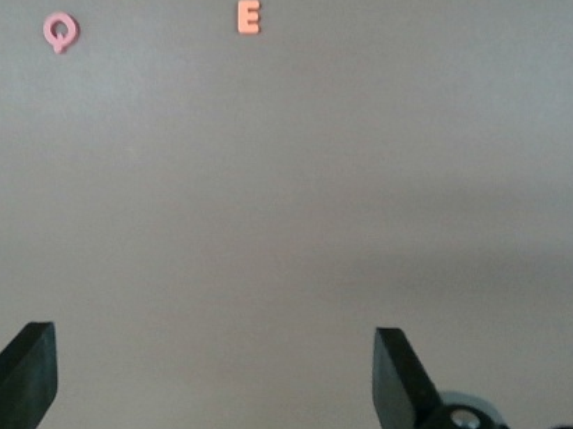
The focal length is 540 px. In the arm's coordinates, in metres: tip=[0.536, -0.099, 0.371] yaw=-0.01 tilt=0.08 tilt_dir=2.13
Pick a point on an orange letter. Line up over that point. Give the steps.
Orange letter: at (250, 7)
Going straight down, the gripper lands at: (256, 202)
Gap right in the image ≈ -0.004 m
Gap up in the image ≈ 0.194 m
Image right, in the arm's axes = (cos(yaw), sin(yaw)) = (cos(-0.01), sin(-0.01)) = (1.000, -0.010)
Image up, in the arm's axes = (-sin(yaw), cos(yaw)) = (0.010, 1.000)
Move = gap right · image right + gap up · image up = -0.004 · (1.000, -0.010) + 0.194 · (0.010, 1.000) = (-0.002, 0.194) m
Target = tip + move = (0.536, -0.099) + (-0.002, 0.194) = (0.534, 0.095) m
Distance to move = √((-0.002)² + 0.194²) = 0.194 m
Already lined up (within 0.02 m)? 0.194 ≥ 0.02, so no
